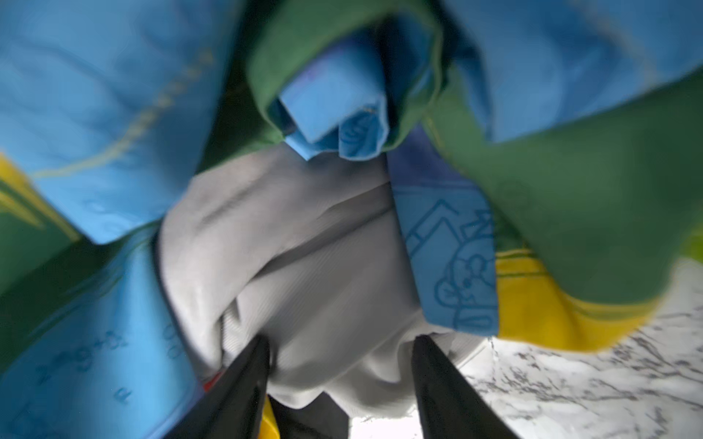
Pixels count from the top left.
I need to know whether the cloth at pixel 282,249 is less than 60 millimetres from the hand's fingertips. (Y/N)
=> Y
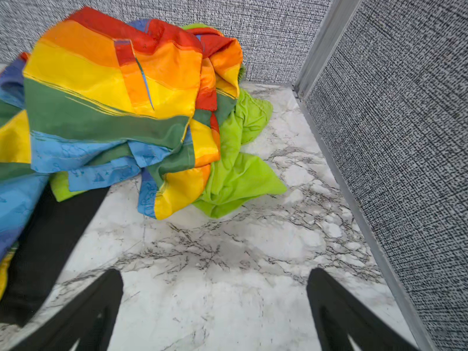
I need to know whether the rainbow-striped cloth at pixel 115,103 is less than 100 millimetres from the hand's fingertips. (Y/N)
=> N
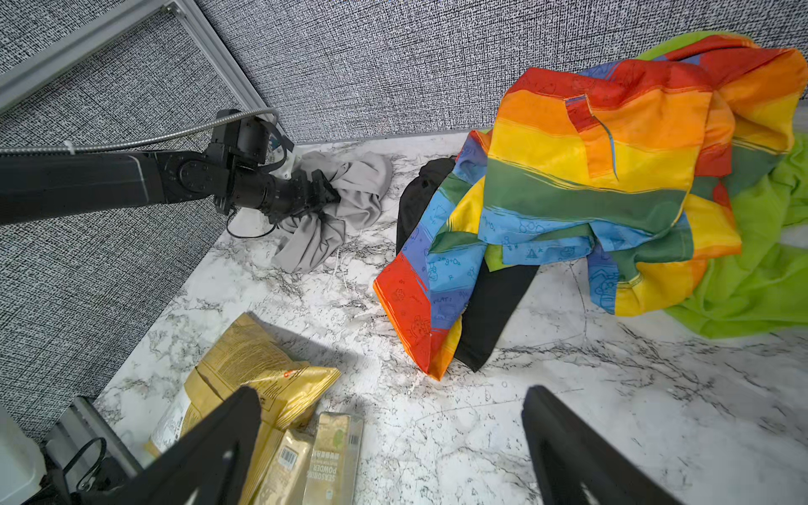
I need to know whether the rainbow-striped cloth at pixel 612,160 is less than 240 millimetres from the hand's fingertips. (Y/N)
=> N
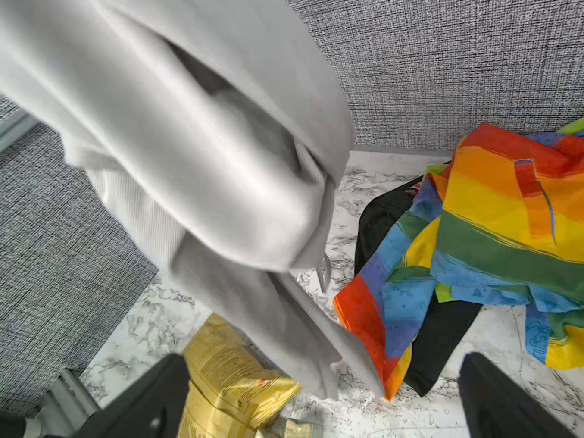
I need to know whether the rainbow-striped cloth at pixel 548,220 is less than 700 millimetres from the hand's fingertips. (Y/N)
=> Y
